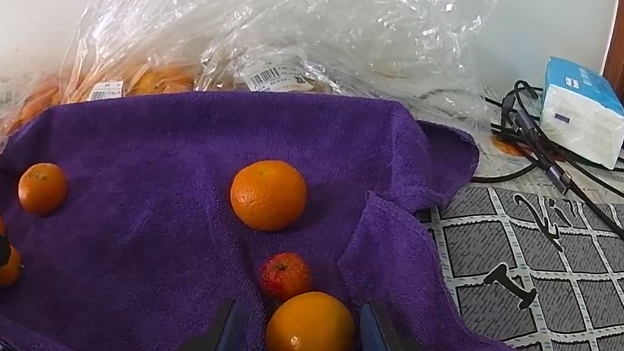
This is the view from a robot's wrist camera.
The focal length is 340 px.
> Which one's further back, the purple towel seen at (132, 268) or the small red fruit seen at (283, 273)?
purple towel
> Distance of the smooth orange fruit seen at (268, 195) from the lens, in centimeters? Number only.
17.1
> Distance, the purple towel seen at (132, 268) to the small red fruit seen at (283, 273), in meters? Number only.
0.088
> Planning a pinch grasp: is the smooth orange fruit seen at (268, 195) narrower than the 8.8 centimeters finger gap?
yes
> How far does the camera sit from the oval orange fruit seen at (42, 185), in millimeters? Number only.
190
